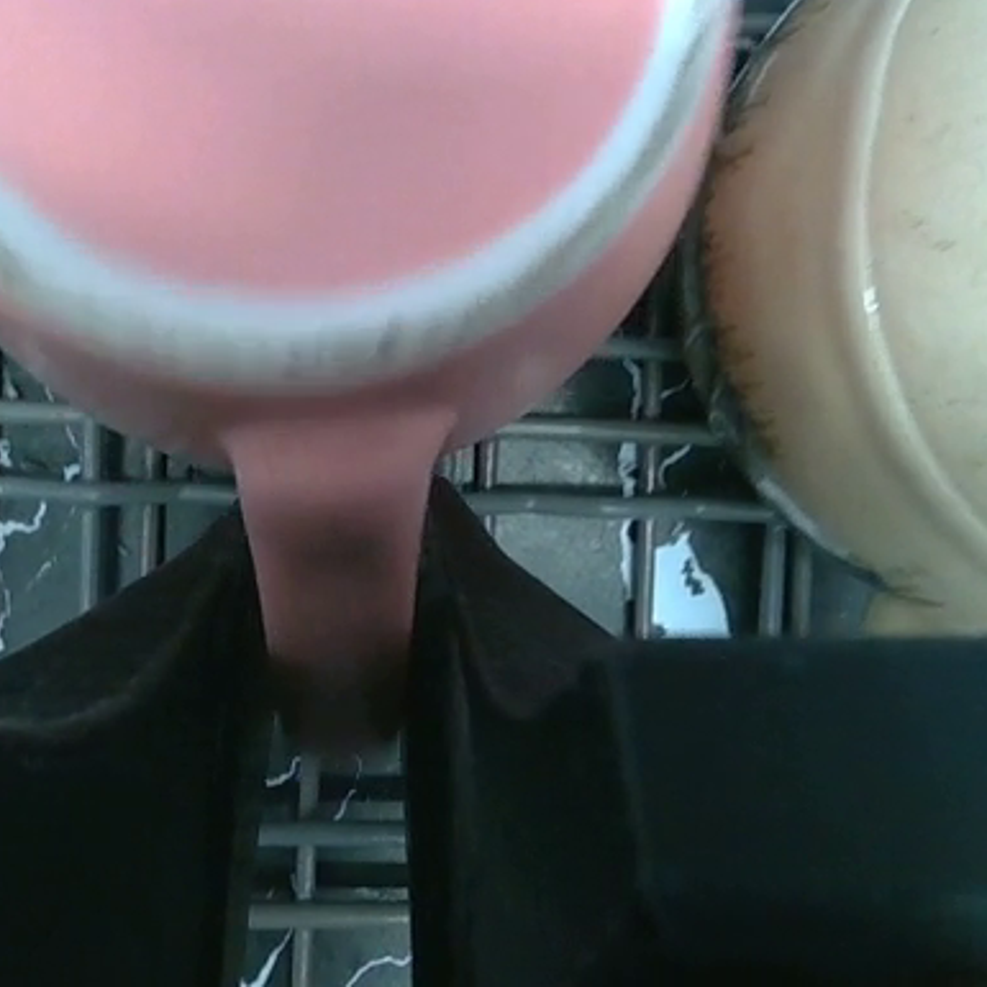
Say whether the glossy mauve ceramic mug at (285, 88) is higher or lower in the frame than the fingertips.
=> In the frame, the glossy mauve ceramic mug at (285, 88) appears higher than the fingertips.
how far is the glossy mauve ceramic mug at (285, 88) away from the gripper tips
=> Something like 3.2 in.
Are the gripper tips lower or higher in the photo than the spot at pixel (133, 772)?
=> The gripper tips are higher in the photo.
